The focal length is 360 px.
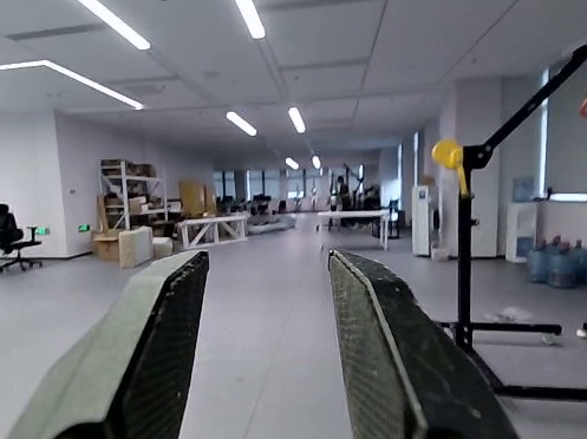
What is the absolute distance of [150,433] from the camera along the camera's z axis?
62 millimetres

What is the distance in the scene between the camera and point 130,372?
0.180ft

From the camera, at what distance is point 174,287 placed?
0.070 m

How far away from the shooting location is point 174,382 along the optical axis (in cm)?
7.0

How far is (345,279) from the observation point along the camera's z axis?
89 millimetres

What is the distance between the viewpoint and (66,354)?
5.9 centimetres

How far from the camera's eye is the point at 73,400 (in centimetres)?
5.0

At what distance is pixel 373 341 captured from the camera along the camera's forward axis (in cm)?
6.6

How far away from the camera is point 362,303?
0.244 ft
